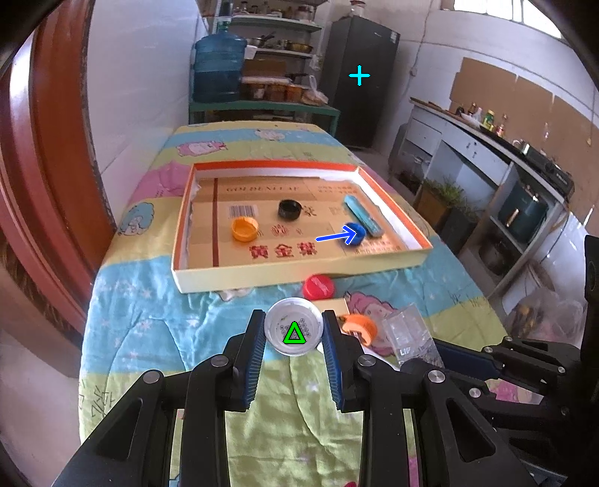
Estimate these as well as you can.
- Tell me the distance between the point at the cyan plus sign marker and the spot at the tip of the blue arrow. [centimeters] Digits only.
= 224.4
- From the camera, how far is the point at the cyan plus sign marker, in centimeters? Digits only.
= 164.9
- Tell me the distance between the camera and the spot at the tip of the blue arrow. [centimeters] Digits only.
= 29.7
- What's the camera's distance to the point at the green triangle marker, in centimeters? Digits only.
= 11.7
